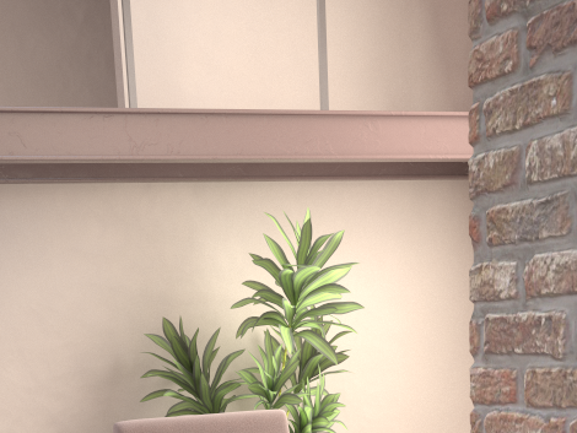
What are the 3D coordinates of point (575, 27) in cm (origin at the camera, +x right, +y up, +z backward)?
(37, 23, -162)

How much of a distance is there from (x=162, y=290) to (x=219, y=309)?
31 cm

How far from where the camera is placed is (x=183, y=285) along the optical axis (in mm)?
5822

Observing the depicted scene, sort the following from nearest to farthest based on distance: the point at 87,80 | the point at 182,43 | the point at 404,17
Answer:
the point at 182,43 < the point at 404,17 < the point at 87,80

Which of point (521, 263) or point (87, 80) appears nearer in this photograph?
point (521, 263)

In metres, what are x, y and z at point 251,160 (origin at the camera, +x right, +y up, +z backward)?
(-0.17, 0.23, -5.25)

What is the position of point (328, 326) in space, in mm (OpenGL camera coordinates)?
(207, -542, -5838)

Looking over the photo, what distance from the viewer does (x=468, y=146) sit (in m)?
5.64

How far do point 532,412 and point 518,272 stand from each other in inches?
8.1

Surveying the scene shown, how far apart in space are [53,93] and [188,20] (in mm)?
1767

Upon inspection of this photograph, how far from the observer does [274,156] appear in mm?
5264

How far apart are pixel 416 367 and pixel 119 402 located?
168 cm

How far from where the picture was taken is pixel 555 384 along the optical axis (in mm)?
1605

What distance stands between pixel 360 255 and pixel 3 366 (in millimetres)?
1969

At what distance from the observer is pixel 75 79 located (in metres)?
7.59

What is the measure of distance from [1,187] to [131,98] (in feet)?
2.95

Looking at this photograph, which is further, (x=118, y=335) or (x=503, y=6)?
(x=118, y=335)

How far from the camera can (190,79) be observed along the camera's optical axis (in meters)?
6.04

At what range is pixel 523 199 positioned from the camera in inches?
67.6

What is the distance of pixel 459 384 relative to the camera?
249 inches

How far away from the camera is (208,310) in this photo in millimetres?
5851

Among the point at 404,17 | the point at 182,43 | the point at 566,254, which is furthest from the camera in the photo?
the point at 404,17

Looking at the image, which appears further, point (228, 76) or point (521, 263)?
point (228, 76)
